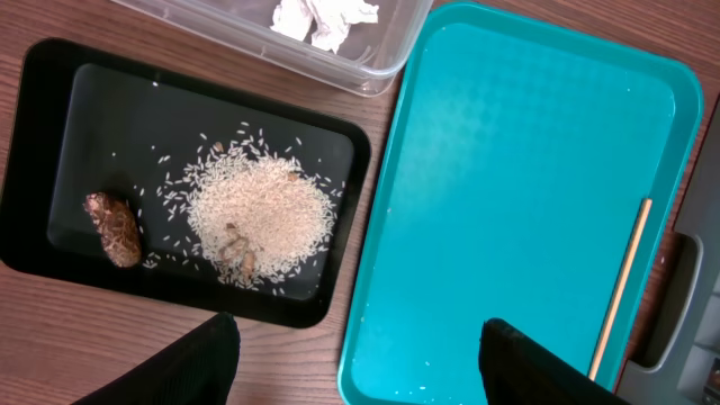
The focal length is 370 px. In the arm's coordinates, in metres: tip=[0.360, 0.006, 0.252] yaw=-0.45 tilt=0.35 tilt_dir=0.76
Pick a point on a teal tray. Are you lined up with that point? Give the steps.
Teal tray: at (546, 123)
Spot straight below the gripper: (326, 205)
Offset right in the image ~ 0.218 m
Offset up in the image ~ 0.081 m
Image right, in the arm's axes = (cos(yaw), sin(yaw)) = (cos(-0.45), sin(-0.45)) = (0.900, -0.435)
Image up, in the arm's axes = (-sin(yaw), cos(yaw)) = (0.435, 0.900)
Move = offset right * image right + offset up * image up = 0.218 * (0.900, -0.435) + 0.081 * (0.435, 0.900) = (0.231, -0.022) m
Target = tip + move = (0.360, 0.006) + (0.231, -0.022) = (0.591, -0.016) m
Distance to move = sqrt(0.231**2 + (-0.022)**2) = 0.232 m
Lined up (within 0.02 m)? 0.232 >= 0.02, so no
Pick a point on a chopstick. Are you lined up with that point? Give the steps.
Chopstick: at (646, 206)
Spot straight below the gripper: (326, 205)
Offset right in the image ~ 0.338 m
Offset up in the image ~ -0.003 m
Image right, in the arm's axes = (cos(yaw), sin(yaw)) = (cos(-0.45), sin(-0.45)) = (0.900, -0.435)
Image up, in the arm's axes = (-sin(yaw), cos(yaw)) = (0.435, 0.900)
Move = offset right * image right + offset up * image up = 0.338 * (0.900, -0.435) + (-0.003) * (0.435, 0.900) = (0.303, -0.150) m
Target = tip + move = (0.360, 0.006) + (0.303, -0.150) = (0.663, -0.144) m
Distance to move = sqrt(0.303**2 + (-0.150)**2) = 0.338 m
Lined up (within 0.02 m)? 0.338 >= 0.02, so no
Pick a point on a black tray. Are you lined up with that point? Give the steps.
Black tray: at (106, 107)
Spot straight below the gripper: (326, 205)
Offset right in the image ~ -0.189 m
Offset up in the image ~ 0.088 m
Image right, in the arm's axes = (cos(yaw), sin(yaw)) = (cos(-0.45), sin(-0.45)) = (0.900, -0.435)
Image up, in the arm's axes = (-sin(yaw), cos(yaw)) = (0.435, 0.900)
Move = offset right * image right + offset up * image up = -0.189 * (0.900, -0.435) + 0.088 * (0.435, 0.900) = (-0.132, 0.161) m
Target = tip + move = (0.360, 0.006) + (-0.132, 0.161) = (0.228, 0.167) m
Distance to move = sqrt((-0.132)**2 + 0.161**2) = 0.208 m
Lined up (within 0.02 m)? 0.208 >= 0.02, so no
